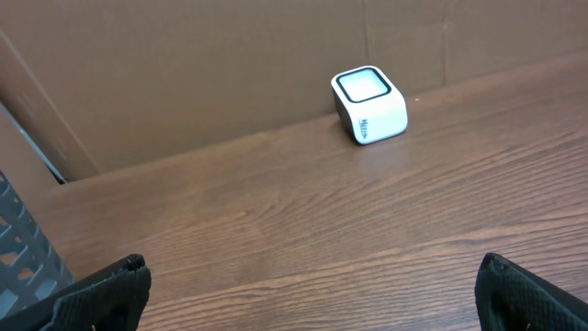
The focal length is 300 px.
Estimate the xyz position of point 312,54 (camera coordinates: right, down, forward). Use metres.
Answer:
(0.034, -0.214, 0.572)

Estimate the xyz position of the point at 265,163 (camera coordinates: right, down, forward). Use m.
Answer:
(-0.050, -0.005, 0.512)

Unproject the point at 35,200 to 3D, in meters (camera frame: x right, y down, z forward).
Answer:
(-0.550, 0.073, 0.625)

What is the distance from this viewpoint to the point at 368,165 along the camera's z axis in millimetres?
431

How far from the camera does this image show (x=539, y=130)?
15.80 inches

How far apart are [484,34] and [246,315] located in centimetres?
62.9

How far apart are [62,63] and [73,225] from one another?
0.325 meters

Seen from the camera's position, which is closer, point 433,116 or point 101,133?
point 433,116

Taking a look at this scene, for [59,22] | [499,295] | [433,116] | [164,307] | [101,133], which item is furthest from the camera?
[101,133]

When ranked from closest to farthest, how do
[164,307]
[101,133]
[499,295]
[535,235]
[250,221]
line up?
[499,295], [535,235], [164,307], [250,221], [101,133]

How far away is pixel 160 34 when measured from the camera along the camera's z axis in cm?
55.2

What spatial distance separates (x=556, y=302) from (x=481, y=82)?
2.018 feet

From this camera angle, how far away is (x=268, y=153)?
1.780 feet

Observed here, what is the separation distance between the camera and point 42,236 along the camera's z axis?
0.277m

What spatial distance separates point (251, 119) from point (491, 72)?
50.3 cm

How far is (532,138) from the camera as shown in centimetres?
39.0

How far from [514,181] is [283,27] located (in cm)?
43.7

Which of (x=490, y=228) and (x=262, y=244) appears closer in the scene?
(x=490, y=228)

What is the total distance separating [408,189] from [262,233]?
0.615 ft

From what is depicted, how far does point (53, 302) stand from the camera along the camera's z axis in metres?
0.064

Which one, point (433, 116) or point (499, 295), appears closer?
point (499, 295)

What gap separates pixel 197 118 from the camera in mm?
641

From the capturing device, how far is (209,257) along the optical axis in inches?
13.93
